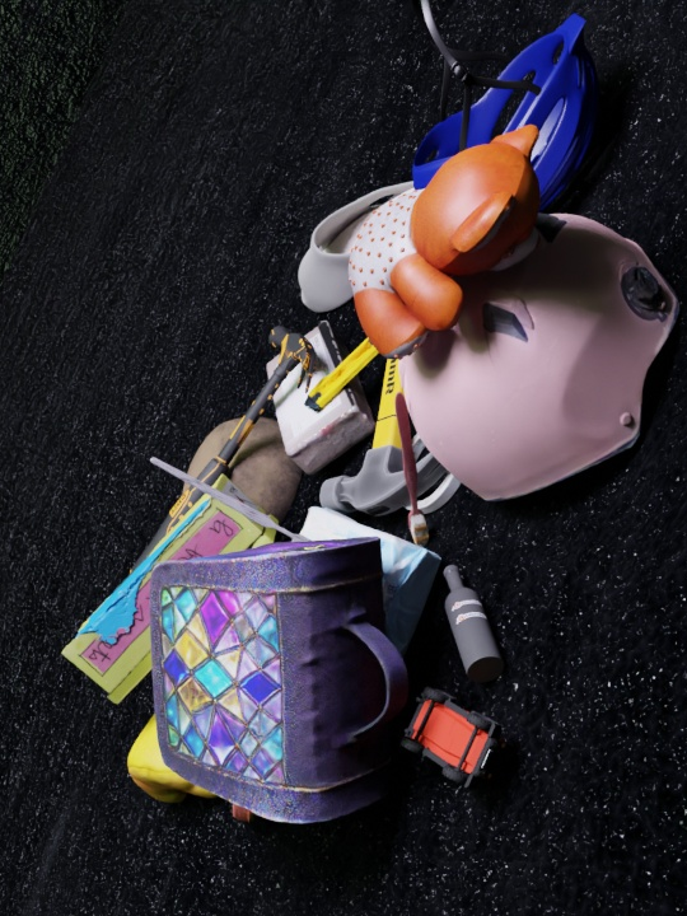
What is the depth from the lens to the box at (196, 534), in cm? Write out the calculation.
Edges: (241, 512), (88, 677)
Actual size across the view ≈ 22.3 cm
Size in the image = sqrt((241 - 88)^2 + (677 - 512)^2) = 225 px
Focal length ≈ 1170 px
Distance = focal length * actual size / size in the image = 1170 * 22.3 / 225 = 116.0 cm
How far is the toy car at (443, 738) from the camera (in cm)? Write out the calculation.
Edges: (412, 716), (488, 759)
Actual size across the view ≈ 6.5 cm
Size in the image = sqrt((488 - 412)^2 + (759 - 716)^2) = 87 px
Distance = focal length * actual size / size in the image = 1170 * 6.5 / 87 = 87.4 cm
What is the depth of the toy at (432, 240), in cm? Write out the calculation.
Edges: (354, 307), (537, 179)
Actual size across the view ≈ 16.5 cm
Size in the image = sqrt((537 - 354)^2 + (307 - 179)^2) = 223 px
Distance = focal length * actual size / size in the image = 1170 * 16.5 / 223 = 86.6 cm
